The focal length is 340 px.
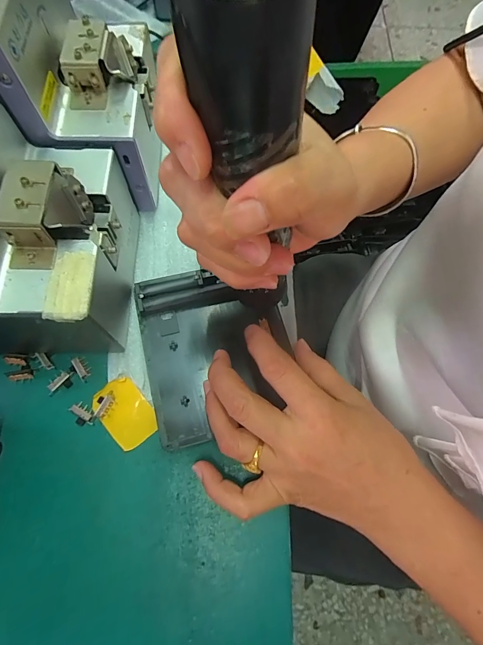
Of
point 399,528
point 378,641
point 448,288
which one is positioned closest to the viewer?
point 399,528

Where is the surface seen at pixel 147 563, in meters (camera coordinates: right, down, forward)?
(-0.061, 0.156, 0.221)

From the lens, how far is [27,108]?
8.33 inches

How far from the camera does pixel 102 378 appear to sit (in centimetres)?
25.7

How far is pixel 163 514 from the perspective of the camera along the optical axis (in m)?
0.230

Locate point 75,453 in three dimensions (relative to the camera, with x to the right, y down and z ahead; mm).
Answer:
(-117, 92, 241)

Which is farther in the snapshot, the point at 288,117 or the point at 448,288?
the point at 448,288

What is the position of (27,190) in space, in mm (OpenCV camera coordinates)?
(-120, -74, 191)

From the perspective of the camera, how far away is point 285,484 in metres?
0.210

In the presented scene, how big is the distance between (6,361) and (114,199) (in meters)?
0.147

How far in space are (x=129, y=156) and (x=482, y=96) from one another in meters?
0.263

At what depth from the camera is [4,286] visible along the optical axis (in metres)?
0.195

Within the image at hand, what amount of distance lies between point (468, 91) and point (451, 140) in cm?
3.8

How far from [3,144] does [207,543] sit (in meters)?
0.299

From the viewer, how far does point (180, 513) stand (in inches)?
9.04

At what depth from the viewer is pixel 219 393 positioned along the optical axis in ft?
0.714

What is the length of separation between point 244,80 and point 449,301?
183 mm

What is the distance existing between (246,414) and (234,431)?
1.7 centimetres

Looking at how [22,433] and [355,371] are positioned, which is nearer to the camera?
[22,433]

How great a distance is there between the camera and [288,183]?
0.123 metres

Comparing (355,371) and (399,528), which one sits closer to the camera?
(399,528)

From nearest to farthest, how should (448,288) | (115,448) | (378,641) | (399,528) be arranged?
(399,528) < (448,288) < (115,448) < (378,641)

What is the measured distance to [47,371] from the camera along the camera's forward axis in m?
0.257
